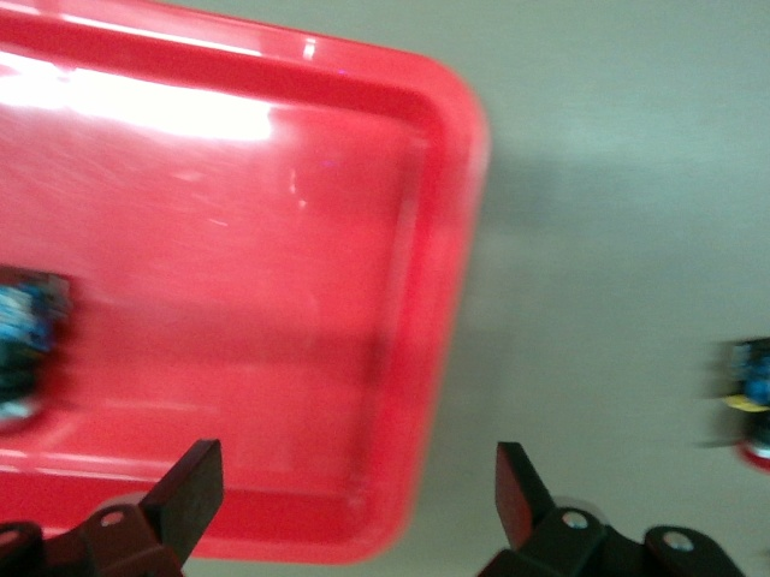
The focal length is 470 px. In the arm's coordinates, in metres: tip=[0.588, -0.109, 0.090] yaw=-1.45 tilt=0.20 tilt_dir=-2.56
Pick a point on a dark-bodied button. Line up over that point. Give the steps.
Dark-bodied button: pixel (21, 348)
Spot straight below the gripper: (354, 362)
Error right in the picture ≈ -0.153 m
Error up in the picture ≈ 0.026 m
Picture right, in the arm's axes = (cos(yaw), sin(yaw)) = (cos(-1.45), sin(-1.45)) = (0.121, -0.993)
Picture up, in the arm's axes = (-sin(yaw), cos(yaw)) = (0.993, 0.121)
Move = error right * picture right + error up * picture up = -0.153 * (0.121, -0.993) + 0.026 * (0.993, 0.121) = (0.007, 0.155) m
Goal = tip + move = (0.588, -0.109) + (0.007, 0.155) = (0.595, 0.046) m
Length of the move = sqrt(0.007^2 + 0.155^2) = 0.155 m
Lined up already (within 0.02 m)? 0.155 >= 0.02, so no
